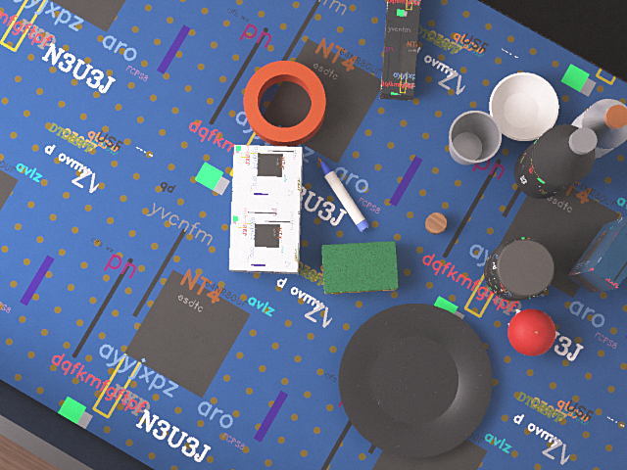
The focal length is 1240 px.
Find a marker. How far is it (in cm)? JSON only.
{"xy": [344, 197], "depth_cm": 175.5}
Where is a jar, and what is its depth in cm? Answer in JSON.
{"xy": [519, 269], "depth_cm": 163.9}
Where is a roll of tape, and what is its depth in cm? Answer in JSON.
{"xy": [275, 76], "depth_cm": 174.3}
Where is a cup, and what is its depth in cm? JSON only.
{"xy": [474, 137], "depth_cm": 177.1}
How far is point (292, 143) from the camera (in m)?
1.750
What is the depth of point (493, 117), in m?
1.747
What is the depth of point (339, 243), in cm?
176.5
